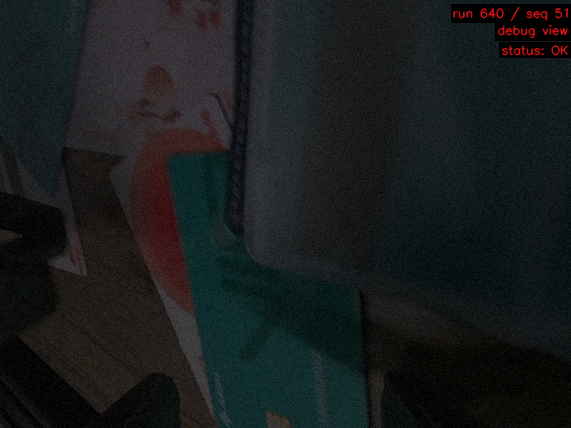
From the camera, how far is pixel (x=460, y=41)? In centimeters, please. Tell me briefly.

It's roughly 5 cm from the lens.

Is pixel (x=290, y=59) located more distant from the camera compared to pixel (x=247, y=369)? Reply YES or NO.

NO.

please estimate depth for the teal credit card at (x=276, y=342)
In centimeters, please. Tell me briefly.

Looks like 11 cm.

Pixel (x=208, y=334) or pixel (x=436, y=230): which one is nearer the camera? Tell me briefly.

Pixel (x=436, y=230) is closest.

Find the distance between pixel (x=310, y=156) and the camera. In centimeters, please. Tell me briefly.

Roughly 6 cm from the viewpoint.

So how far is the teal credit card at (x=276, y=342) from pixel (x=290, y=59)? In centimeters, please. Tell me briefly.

Estimated: 7 cm.

